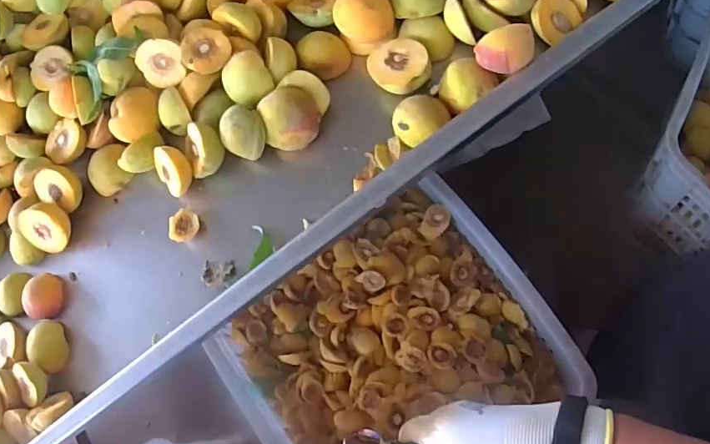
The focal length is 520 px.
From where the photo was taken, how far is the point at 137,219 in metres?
0.55

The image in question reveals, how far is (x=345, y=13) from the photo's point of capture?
1.602ft

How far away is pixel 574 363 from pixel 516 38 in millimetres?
326

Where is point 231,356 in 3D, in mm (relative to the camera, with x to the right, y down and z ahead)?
(-162, 177, 645)

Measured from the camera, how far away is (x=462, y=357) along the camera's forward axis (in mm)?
569

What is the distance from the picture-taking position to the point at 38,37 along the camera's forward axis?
55.3cm

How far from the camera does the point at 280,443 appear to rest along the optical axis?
22.52 inches

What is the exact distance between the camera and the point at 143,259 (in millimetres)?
532

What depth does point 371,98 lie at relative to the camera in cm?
53.4

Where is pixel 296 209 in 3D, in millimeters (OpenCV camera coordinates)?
(-56, -12, 502)

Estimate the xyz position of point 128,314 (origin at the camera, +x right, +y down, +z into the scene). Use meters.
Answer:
(-0.249, 0.099, 0.520)

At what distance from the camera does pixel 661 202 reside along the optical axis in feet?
2.17

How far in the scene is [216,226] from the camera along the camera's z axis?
530 millimetres
